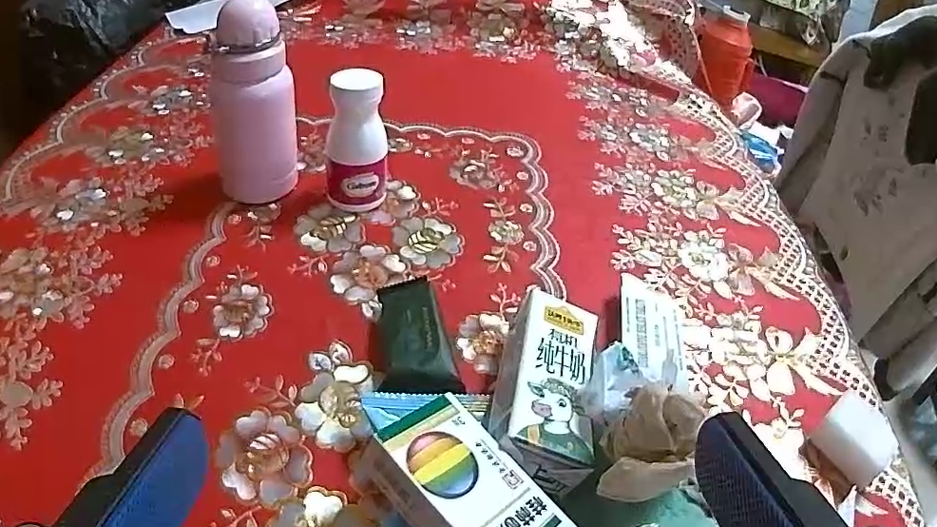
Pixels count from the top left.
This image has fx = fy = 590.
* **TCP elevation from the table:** 6.8 in
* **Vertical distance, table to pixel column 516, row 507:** 1.9 in
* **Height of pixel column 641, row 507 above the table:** 1.7 in
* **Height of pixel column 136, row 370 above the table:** 0.0 in
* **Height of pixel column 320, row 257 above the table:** 0.0 in
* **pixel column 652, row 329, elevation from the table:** 0.8 in
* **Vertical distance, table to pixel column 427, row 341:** 1.0 in
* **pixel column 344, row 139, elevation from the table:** 2.5 in
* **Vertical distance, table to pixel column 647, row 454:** 2.9 in
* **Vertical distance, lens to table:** 11.2 in
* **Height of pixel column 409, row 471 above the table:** 2.5 in
